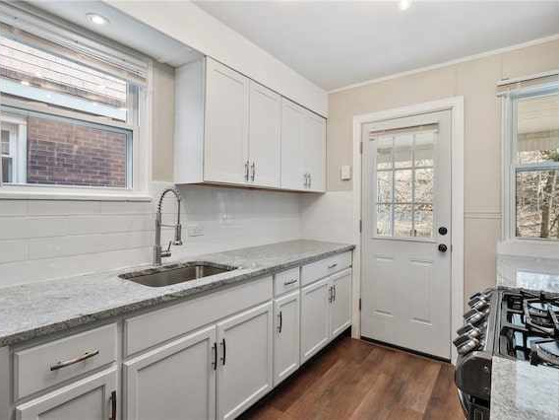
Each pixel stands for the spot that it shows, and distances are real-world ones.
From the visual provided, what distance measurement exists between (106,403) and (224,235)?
1.45 meters

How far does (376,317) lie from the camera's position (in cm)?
289

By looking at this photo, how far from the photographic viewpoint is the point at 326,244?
3040mm

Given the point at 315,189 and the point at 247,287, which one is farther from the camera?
the point at 315,189

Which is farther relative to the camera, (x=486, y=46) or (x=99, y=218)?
(x=486, y=46)

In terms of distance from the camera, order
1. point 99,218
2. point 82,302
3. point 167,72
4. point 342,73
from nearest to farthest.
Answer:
point 82,302
point 99,218
point 167,72
point 342,73

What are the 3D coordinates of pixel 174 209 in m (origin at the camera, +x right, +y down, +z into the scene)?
(-0.71, 0.00, 2.14)

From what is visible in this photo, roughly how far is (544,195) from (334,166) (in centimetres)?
174

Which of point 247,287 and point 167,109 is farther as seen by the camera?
point 167,109

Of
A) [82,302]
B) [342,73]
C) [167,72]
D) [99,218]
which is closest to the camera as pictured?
[82,302]

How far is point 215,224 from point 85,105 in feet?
3.71

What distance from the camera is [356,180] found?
9.90ft

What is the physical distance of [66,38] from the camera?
1681 millimetres

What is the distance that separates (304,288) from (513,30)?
232 cm

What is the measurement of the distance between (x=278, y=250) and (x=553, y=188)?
2.12 meters

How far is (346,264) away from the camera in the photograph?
2.92 m

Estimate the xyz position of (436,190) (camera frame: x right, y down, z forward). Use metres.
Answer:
(1.35, -0.16, 2.61)

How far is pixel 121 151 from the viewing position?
1986 mm

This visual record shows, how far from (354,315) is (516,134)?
206 centimetres

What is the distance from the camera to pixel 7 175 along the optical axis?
5.02ft

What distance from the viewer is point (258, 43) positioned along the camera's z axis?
2328 mm

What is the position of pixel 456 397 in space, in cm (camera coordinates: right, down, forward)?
(120, 127, 206)

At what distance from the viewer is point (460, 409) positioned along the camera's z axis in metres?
1.93
